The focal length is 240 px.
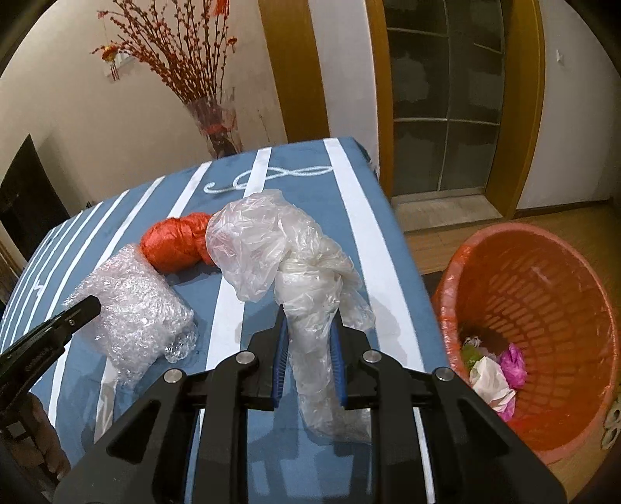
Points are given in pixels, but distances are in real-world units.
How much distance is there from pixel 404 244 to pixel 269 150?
34.0cm

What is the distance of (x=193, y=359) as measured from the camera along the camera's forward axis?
16.7cm

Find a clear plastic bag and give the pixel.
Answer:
[280, 248]

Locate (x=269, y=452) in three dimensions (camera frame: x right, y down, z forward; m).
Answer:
(-0.026, 0.130, 0.113)

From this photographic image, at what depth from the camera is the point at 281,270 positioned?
121mm

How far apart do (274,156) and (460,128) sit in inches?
51.60

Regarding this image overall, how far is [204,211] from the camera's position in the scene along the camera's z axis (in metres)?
0.320

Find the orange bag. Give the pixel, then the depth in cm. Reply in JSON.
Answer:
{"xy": [174, 244], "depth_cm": 21.2}

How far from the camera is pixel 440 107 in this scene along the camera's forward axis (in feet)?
3.308

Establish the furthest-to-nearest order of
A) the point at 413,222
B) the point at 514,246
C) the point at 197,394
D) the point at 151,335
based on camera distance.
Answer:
the point at 413,222 > the point at 514,246 > the point at 151,335 > the point at 197,394

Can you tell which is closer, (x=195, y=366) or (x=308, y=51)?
(x=195, y=366)

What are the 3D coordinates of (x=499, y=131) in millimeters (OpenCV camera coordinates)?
(1255, -799, 1056)

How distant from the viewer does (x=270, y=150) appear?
44.0 cm

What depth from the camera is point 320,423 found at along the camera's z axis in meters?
0.103

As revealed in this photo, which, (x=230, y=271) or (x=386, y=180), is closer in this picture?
(x=230, y=271)

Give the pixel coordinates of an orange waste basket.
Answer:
(543,310)

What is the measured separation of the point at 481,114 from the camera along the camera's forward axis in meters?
0.996

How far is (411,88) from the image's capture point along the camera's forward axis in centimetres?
94.3

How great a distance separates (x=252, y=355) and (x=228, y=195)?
0.307 m

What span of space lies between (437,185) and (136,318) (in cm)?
165.5

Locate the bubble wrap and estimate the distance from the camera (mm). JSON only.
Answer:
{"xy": [136, 302], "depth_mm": 160}
